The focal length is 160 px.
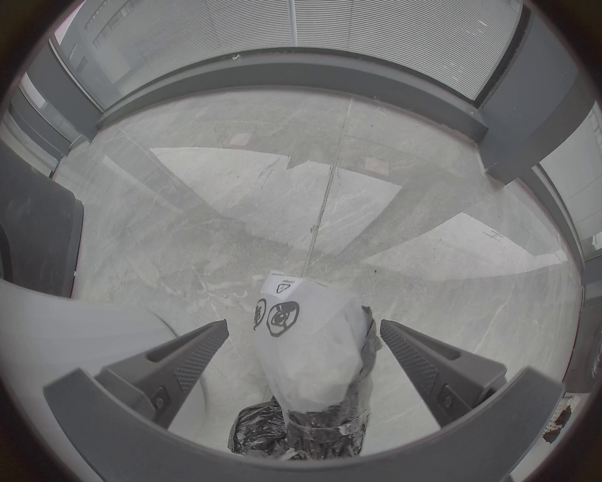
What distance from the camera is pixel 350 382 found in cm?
6.3

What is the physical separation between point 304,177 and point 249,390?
0.231 meters

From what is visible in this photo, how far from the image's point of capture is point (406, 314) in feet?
0.440

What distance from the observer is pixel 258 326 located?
4.02 inches

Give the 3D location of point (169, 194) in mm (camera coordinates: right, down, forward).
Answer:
(-179, -66, 181)

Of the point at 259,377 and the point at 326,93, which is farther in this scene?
the point at 326,93

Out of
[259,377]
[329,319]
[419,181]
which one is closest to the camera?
[329,319]

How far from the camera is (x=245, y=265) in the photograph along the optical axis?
154mm

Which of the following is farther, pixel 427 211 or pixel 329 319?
pixel 427 211

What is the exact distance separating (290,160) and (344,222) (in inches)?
3.78

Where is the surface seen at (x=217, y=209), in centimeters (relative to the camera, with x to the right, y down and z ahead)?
(-9.4, -3.7, 17.0)

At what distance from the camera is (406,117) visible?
0.636 feet

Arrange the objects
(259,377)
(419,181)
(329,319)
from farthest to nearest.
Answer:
(419,181)
(259,377)
(329,319)

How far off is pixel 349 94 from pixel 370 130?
0.329 ft

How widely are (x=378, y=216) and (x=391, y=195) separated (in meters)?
0.031

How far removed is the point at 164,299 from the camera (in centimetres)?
14.9

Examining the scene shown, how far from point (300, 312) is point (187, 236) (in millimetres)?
158

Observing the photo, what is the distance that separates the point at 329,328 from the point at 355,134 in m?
0.224

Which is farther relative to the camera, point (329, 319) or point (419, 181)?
point (419, 181)

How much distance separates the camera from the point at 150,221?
17.3 centimetres

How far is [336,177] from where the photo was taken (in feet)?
0.560

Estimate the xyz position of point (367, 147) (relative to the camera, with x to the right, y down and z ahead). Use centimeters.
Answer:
(8.4, -12.0, 18.0)

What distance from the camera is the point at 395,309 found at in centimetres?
13.6
